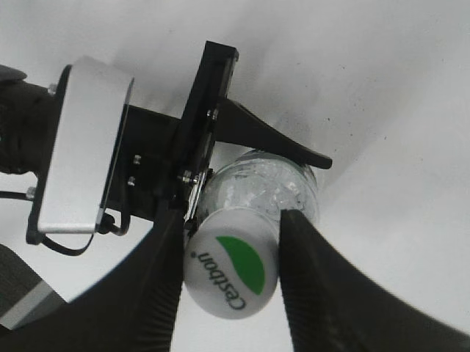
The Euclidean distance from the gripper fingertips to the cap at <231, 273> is 0.018 metres.
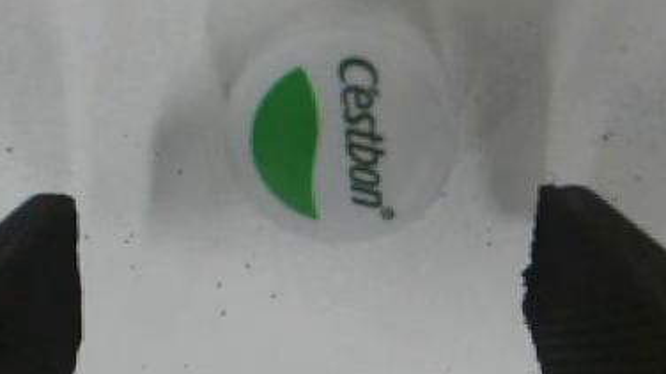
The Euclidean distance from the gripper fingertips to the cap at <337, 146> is 0.026 metres.
